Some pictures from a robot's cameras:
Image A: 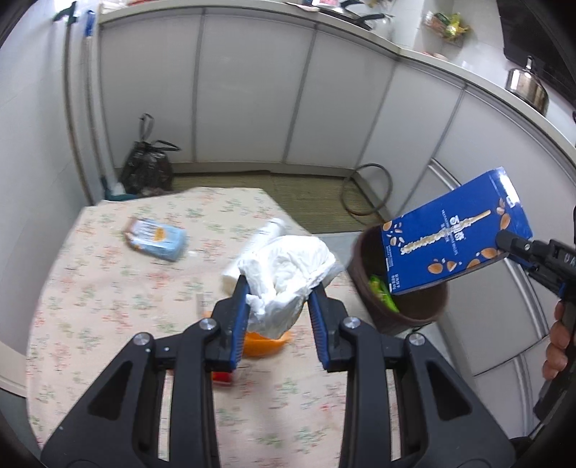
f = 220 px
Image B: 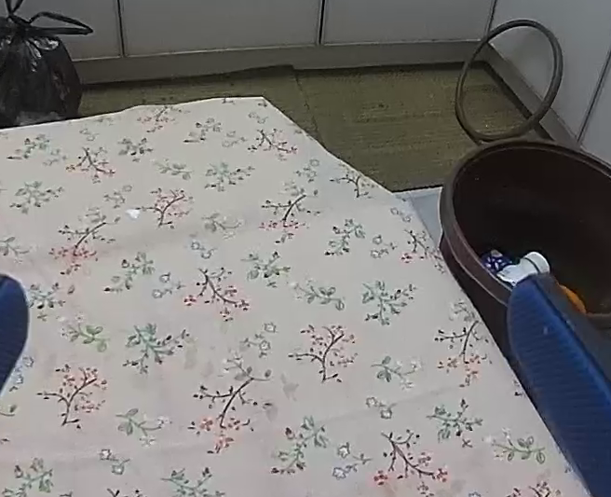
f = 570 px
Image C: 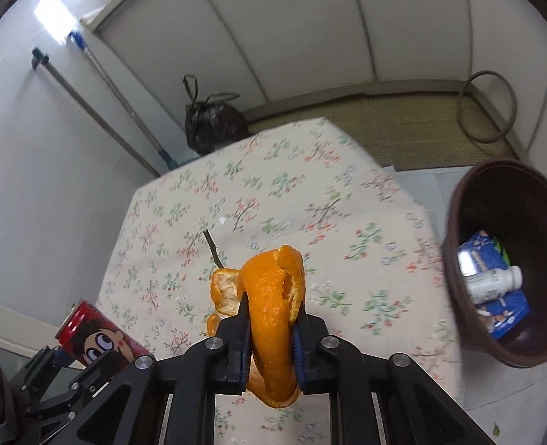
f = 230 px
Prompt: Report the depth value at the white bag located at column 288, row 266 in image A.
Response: 4.3 inches.

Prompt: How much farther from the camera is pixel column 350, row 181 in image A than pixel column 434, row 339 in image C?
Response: 39.2 inches.

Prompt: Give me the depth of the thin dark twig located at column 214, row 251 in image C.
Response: 12.6 inches.

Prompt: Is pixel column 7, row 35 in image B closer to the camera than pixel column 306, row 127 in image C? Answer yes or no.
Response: No.

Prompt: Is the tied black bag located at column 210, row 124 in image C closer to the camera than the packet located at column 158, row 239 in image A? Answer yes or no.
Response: No.

